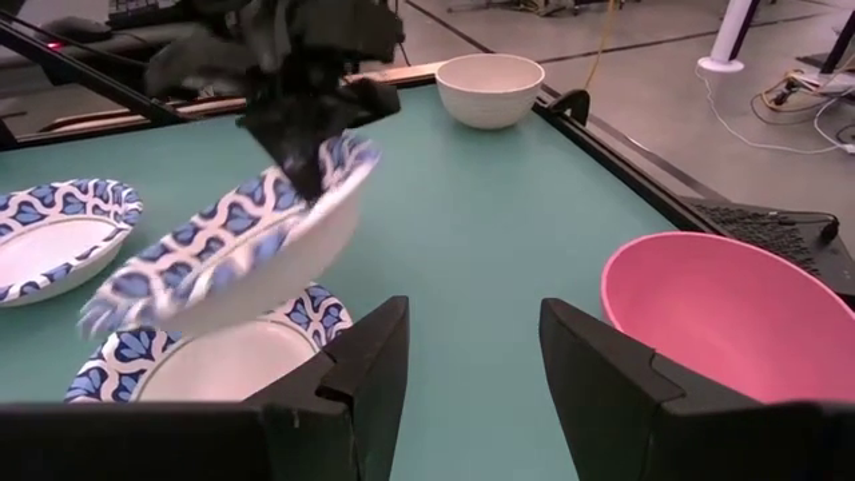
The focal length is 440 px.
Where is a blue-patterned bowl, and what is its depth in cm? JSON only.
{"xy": [70, 219], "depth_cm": 47.8}
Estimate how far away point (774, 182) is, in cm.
251.2
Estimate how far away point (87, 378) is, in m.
0.294
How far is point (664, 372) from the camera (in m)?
0.067
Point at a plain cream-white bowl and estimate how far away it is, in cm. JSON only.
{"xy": [488, 82], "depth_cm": 70.6}
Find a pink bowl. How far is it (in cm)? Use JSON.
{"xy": [708, 298], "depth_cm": 33.4}
